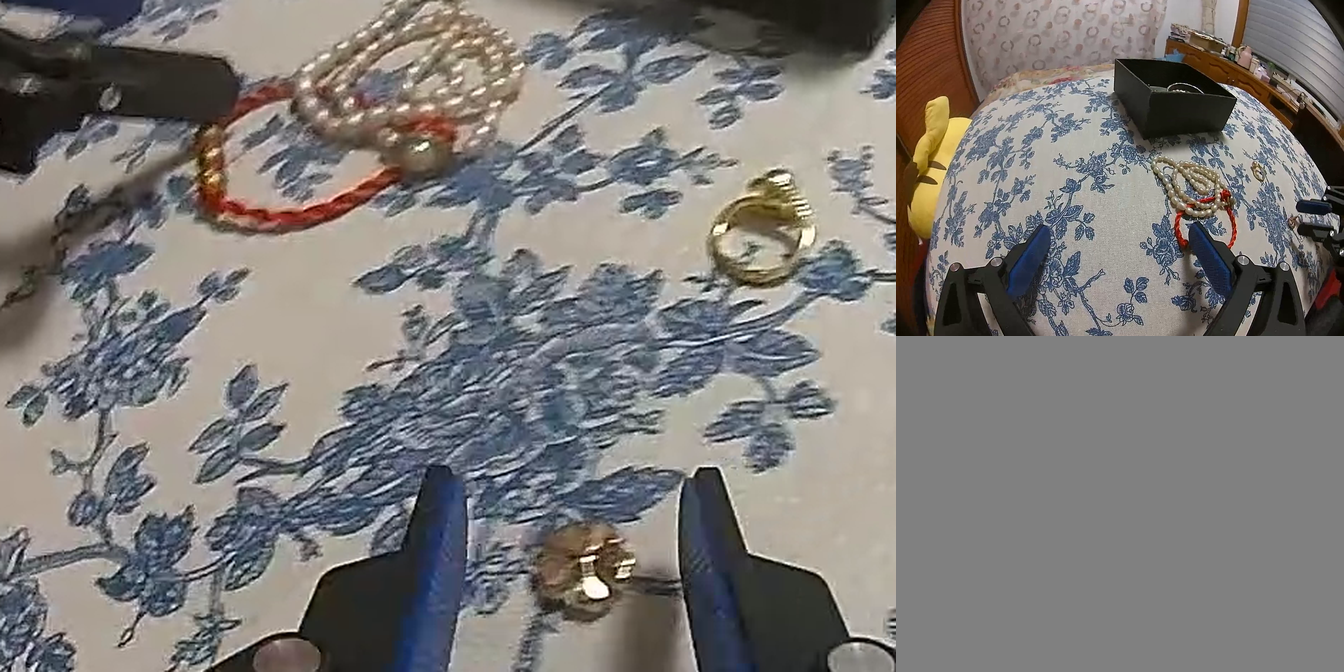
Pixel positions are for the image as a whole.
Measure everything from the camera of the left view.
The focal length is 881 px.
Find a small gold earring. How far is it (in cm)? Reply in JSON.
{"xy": [584, 567], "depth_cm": 13.5}
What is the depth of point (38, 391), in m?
0.17
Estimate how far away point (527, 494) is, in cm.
14.6
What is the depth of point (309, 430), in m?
0.16
